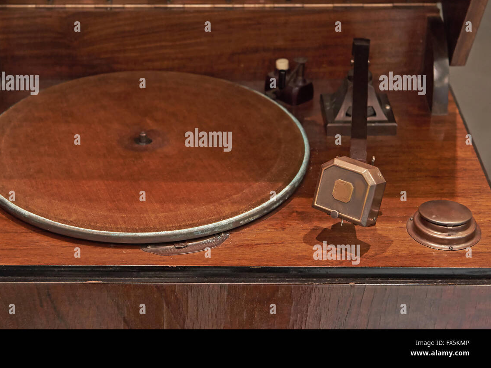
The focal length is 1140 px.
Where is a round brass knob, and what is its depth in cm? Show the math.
Position in the image: (444, 225)
Edge pixels: (408, 220), (481, 231)
Span in pixels = √((481 − 408)² + (231 − 220)²) = 74 px
Actual span ≈ 6.3 cm
Depth = focal length × actual span ÷ span in pixels = 1140 × 6.3 ÷ 74 = 97.1 cm
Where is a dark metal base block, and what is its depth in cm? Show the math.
Position in the image: (347, 124)
Edge pixels: (322, 114), (396, 123)
Span in pixels = √((396 − 322)² + (123 − 114)²) = 75 px
Actual span ≈ 7.4 cm
Depth = focal length × actual span ÷ span in pixels = 1140 × 7.4 ÷ 75 = 112.5 cm
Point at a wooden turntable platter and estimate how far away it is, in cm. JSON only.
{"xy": [136, 170], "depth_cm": 104.4}
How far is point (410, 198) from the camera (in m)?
1.04
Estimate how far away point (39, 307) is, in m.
0.96
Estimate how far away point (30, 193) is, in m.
1.01
